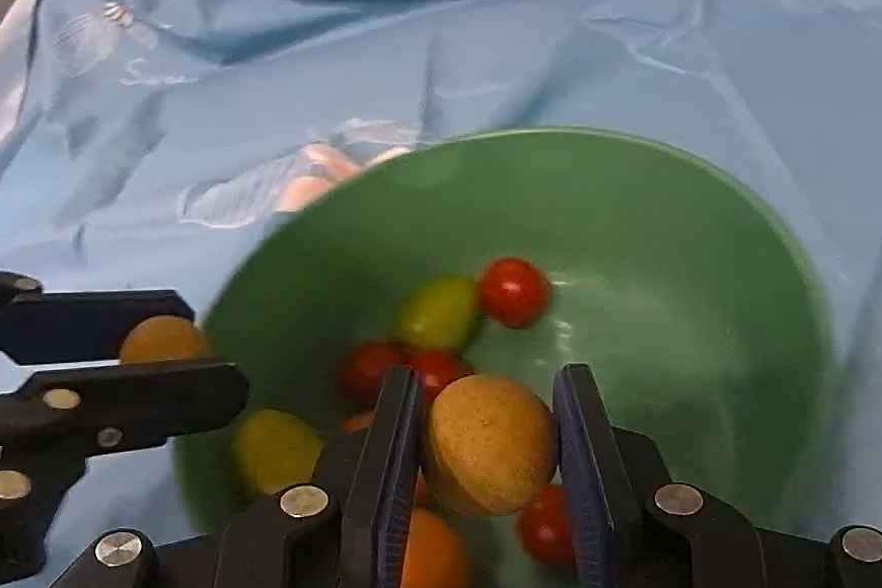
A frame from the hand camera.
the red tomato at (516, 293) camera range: 0.26 metres
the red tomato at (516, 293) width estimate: 0.03 metres
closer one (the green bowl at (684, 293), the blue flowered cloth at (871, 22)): the green bowl
